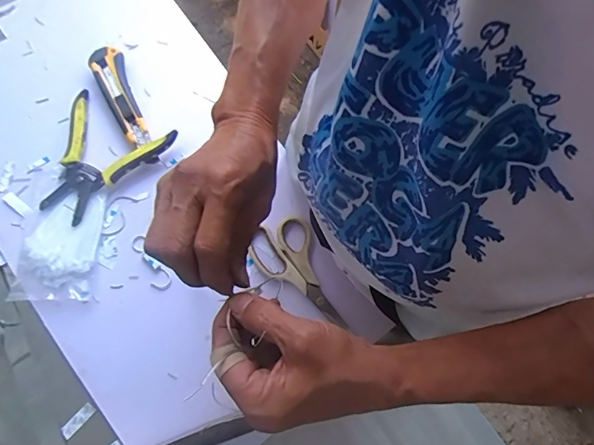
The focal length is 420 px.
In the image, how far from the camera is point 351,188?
0.313m

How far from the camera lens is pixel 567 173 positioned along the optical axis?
0.208m

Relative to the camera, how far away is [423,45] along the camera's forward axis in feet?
0.732

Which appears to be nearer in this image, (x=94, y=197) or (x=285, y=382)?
(x=285, y=382)

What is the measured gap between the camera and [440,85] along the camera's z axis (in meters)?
0.211

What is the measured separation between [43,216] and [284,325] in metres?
0.393

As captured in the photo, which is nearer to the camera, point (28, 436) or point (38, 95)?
point (28, 436)

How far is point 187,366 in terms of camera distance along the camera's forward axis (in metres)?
0.479

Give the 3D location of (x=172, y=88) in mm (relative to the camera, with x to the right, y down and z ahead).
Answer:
(-162, -176, 572)

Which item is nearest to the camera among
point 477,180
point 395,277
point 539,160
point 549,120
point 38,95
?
point 549,120

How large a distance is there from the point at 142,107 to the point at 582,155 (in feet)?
1.670

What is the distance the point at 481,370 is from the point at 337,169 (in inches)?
6.85

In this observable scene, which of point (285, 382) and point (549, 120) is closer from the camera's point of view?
point (549, 120)

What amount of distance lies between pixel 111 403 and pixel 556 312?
0.445m

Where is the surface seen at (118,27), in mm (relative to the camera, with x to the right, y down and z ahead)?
(-245, -270, 608)

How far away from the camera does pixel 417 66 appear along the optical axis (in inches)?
9.20

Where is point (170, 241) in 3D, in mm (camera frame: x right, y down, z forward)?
(-78, 12, 272)

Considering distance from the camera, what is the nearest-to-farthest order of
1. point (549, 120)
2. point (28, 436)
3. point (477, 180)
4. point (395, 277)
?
point (549, 120) < point (477, 180) < point (395, 277) < point (28, 436)

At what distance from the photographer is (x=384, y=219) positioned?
12.07 inches

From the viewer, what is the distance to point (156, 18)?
60.6 cm

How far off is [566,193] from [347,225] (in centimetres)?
16.2

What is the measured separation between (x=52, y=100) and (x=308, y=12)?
0.389m

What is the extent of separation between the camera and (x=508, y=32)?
0.188 meters
